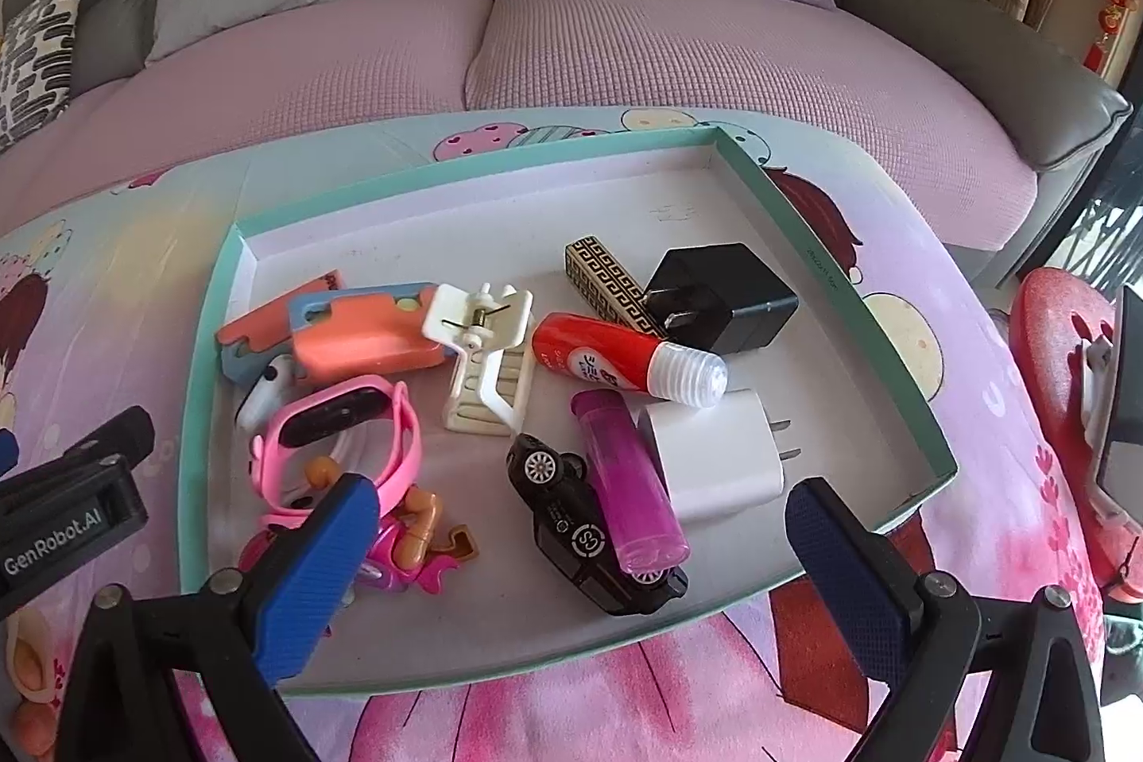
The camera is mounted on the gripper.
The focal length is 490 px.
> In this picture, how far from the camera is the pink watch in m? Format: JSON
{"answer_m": 0.156}
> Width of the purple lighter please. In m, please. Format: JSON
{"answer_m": 0.020}
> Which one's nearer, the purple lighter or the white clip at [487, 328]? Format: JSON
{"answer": "purple lighter"}
